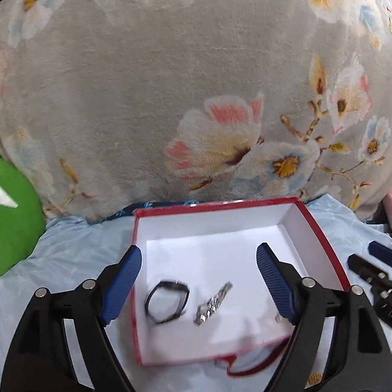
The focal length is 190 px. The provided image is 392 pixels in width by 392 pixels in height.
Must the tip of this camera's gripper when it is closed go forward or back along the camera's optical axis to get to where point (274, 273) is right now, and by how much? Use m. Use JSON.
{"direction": "back", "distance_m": 0.044}

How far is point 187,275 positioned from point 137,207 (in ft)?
0.659

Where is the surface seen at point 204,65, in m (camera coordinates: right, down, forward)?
(0.012, -0.191, 0.223)

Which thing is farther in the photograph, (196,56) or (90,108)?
(90,108)

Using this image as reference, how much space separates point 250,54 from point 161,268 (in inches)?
15.44

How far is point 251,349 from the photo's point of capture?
0.690ft

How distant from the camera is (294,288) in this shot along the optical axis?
68 mm

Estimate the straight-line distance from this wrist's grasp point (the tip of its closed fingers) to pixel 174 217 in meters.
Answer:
0.203

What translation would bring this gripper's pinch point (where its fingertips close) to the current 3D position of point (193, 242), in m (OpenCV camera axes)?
(-0.005, 0.060, 0.238)

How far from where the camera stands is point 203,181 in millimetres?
392

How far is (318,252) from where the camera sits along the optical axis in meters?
0.287

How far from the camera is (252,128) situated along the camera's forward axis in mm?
309

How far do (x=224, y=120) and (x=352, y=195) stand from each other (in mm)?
495

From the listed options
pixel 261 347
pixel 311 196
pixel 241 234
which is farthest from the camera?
pixel 311 196

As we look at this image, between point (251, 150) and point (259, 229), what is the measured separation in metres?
0.176

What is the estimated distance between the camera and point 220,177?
0.390 metres

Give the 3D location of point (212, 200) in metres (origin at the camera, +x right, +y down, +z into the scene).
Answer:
(0.040, 0.010, 0.439)

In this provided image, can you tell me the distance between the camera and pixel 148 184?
389 mm

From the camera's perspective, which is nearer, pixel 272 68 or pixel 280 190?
pixel 272 68

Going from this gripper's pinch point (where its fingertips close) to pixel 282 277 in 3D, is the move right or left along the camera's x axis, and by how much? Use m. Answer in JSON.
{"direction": "right", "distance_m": 0.041}

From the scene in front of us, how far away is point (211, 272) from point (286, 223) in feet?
0.687

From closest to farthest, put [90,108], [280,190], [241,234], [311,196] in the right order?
[90,108] → [241,234] → [280,190] → [311,196]

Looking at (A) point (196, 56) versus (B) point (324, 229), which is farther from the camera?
(B) point (324, 229)

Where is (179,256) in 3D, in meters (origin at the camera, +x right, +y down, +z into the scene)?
(-0.032, 0.117, 0.343)

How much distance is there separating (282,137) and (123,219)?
380 mm

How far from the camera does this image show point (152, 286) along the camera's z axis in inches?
11.51

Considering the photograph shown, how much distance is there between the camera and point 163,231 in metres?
0.350
